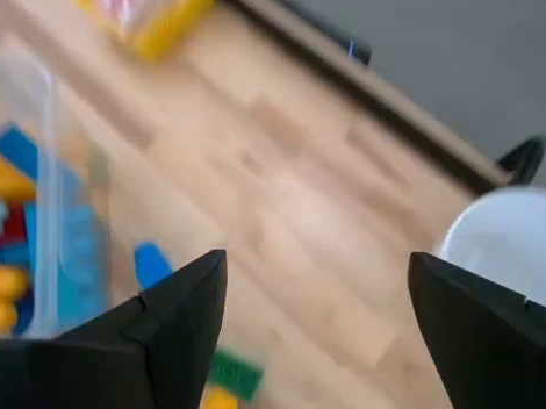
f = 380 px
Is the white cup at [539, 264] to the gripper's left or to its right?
Right
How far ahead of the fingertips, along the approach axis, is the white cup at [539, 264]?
20 cm
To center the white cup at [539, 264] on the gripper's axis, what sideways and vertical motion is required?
22 cm to the right / 12 cm down
